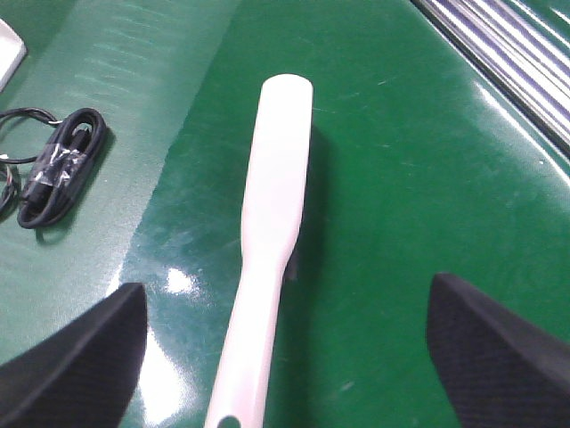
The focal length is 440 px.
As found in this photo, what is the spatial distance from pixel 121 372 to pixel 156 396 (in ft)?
0.632

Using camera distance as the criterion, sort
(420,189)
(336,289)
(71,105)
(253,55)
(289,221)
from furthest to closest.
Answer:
1. (253,55)
2. (71,105)
3. (420,189)
4. (336,289)
5. (289,221)

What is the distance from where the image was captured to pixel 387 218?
0.332 meters

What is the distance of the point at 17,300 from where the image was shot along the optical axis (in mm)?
296

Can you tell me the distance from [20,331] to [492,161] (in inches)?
14.40

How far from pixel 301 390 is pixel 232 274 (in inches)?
3.45

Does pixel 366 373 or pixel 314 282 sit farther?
pixel 314 282

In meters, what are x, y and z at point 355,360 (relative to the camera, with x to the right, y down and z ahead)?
(0.045, 0.102, 0.280)

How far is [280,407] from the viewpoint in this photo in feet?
0.874

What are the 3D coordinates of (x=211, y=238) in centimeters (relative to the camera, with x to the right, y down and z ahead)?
(-5.3, 2.9, 32.0)

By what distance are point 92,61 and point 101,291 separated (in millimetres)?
223

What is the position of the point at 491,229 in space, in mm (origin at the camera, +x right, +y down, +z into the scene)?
(153, 23, 328)

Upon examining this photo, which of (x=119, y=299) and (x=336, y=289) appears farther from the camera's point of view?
(x=336, y=289)

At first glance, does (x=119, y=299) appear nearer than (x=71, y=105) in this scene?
Yes

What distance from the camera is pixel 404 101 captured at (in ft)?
1.285

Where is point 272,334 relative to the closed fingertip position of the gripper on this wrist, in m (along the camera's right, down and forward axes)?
(-0.006, 0.038, 0.100)

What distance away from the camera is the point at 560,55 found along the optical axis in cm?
42.8

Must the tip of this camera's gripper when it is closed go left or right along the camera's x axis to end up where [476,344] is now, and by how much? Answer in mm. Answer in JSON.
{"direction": "right", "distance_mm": 40}

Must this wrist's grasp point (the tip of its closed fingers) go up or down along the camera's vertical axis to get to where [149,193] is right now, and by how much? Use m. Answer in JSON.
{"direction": "up", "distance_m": 0.035}

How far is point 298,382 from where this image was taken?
10.77 inches

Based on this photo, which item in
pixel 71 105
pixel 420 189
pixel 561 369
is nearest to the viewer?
pixel 561 369

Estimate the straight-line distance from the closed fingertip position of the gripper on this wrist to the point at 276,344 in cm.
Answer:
17.7

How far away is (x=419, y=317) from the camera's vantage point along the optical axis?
29.5 cm

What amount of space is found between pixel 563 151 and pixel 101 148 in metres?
0.379

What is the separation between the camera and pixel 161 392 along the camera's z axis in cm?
26.9

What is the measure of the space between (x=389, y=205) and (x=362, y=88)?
122 millimetres

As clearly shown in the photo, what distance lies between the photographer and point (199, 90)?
39.2 centimetres
